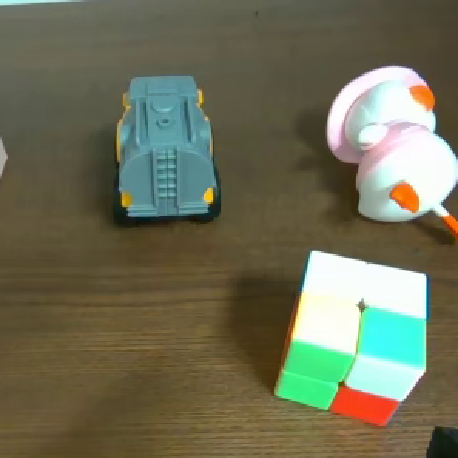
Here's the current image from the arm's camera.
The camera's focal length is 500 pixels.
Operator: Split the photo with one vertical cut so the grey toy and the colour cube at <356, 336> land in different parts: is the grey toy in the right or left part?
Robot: Left.
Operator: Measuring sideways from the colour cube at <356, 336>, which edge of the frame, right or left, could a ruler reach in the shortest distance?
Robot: Right.
